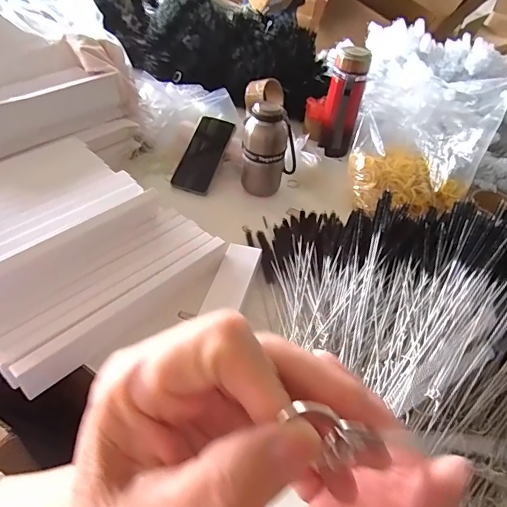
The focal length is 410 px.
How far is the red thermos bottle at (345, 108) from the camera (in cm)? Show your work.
Edges: (356, 46), (330, 157)
Real size ≈ 23.2 cm
Size in pixels = √((356 - 330)² + (157 - 46)²) = 114 px
Depth = focal length · real size / size in pixels = 410 · 23.2 / 114 = 83.4 cm
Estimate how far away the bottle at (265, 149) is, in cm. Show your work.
Edges: (268, 101), (266, 197)
Real size ≈ 17.3 cm
Size in pixels = √((268 - 266)² + (197 - 101)²) = 96 px
Depth = focal length · real size / size in pixels = 410 · 17.3 / 96 = 73.9 cm
